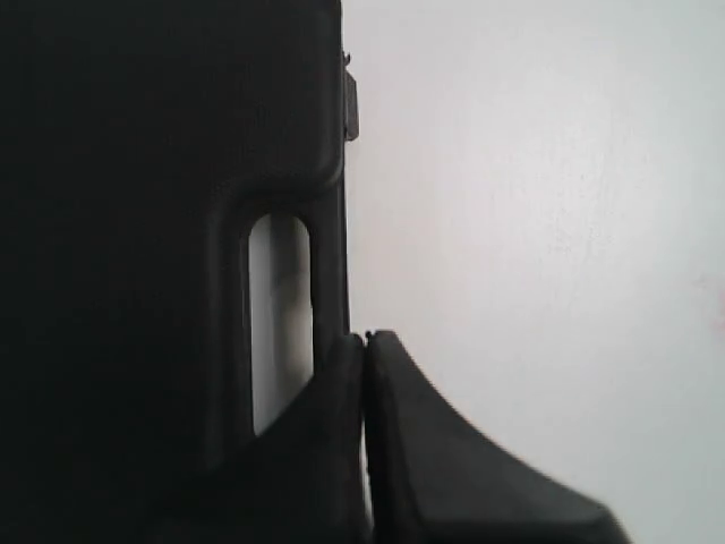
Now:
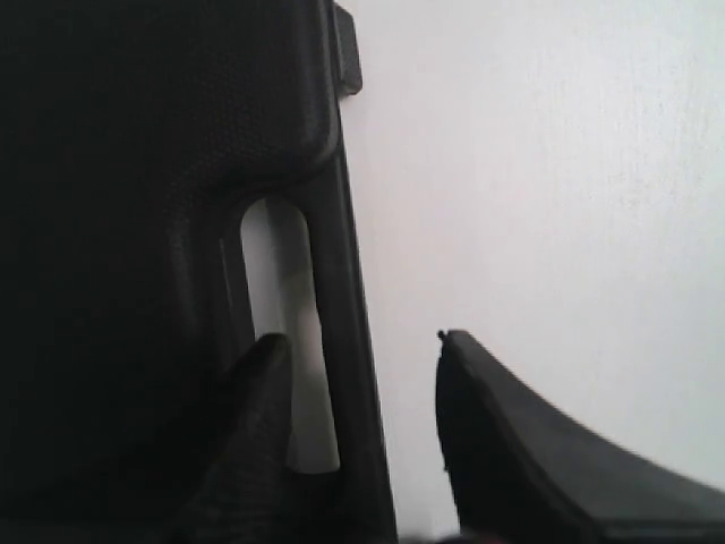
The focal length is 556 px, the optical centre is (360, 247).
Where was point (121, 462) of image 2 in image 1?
on the gripper
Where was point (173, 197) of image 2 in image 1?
[214, 198]
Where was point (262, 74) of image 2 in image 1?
[293, 115]
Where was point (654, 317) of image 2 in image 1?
[569, 342]
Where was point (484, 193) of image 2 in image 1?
[445, 229]
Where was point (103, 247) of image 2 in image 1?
[154, 230]
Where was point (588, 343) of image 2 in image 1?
[517, 358]
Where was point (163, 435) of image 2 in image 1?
on the gripper
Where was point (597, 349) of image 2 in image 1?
[524, 363]
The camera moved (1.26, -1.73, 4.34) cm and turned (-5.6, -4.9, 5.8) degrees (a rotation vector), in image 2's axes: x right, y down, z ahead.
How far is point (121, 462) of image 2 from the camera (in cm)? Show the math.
In image 1: it moves with the camera, so can't triangulate
Estimated depth ≈ 6.8 cm
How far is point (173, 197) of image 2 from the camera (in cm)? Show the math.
In image 1: (214, 198)
Lens distortion: small
With the camera's turn undone = (214, 198) rotated by (5.6, 4.9, -5.8) degrees = (255, 157)
Parallax in x = 255 − 173 = 82 px
Pixels from centre = 255 − 360 = -105 px
Depth = (focal length × move right − pixels from centre × move ahead) / parallax = (556 × 1.26 − (-105) × 4.34) / 82 = (700.56 − (-455.7)) / 82 = 1156.26 / 82 = 14.1 cm
